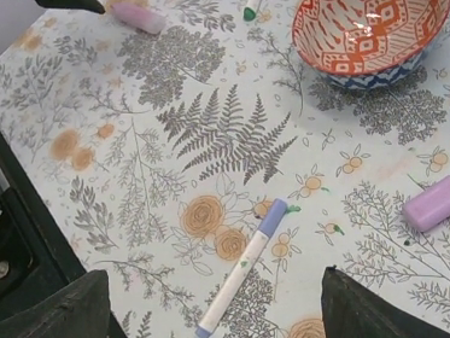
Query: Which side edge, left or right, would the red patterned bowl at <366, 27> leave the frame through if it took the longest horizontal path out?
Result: left
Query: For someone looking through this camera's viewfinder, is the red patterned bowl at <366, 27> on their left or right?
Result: right
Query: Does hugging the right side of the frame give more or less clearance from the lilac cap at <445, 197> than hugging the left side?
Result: less
